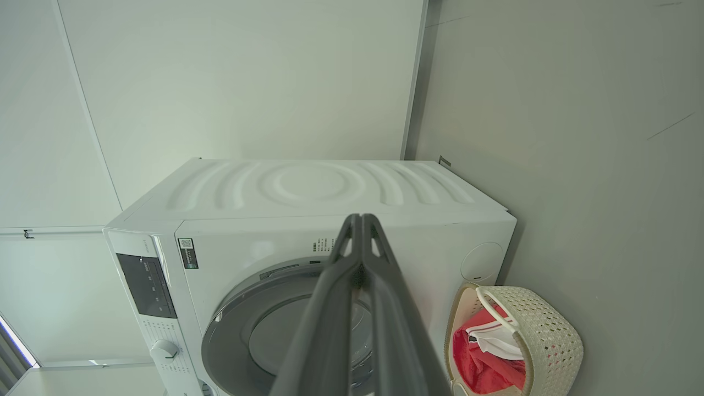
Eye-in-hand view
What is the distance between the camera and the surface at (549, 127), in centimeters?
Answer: 52.4cm
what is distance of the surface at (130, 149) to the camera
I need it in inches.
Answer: 35.6in
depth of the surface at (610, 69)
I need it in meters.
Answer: 0.400m
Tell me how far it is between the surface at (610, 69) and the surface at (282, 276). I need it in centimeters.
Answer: 65.9cm
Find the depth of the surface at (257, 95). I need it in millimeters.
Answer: 921mm
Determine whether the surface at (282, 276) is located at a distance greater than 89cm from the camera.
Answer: nope
